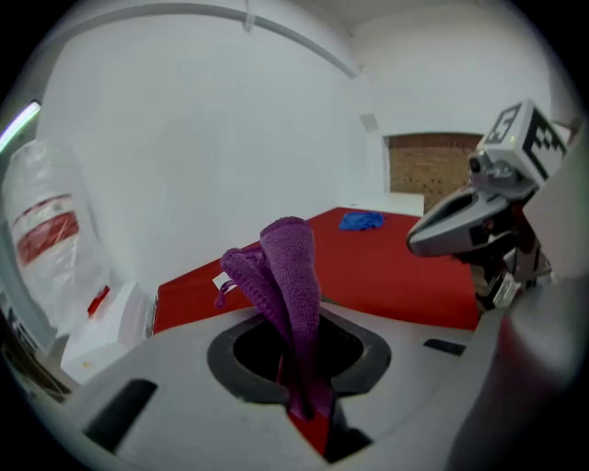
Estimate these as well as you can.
Which object lies further away from the lens, the spot at (202,288) or the spot at (201,272)? Answer in a sentence.
=> The spot at (201,272) lies farther out.
The purple cloth at (287,272) vs the spot at (263,208): is the first one farther from the camera?
=> no
Estimate, in the real 3D scene, the distance from the spot at (201,272) to the spot at (202,263). I need it in meters. Tell me briefly.
=> approx 0.084 m
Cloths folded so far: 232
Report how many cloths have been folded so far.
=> 232 cloths.
Please give distance of the spot at (211,268) from the purple cloth at (287,272). I need it in meters. Tell me briefly.
=> 0.536 m
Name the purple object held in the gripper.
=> A folded cloth or towel.
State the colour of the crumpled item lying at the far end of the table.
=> The crumpled item is blue.
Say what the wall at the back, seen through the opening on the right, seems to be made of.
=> It seems to be made of brick.
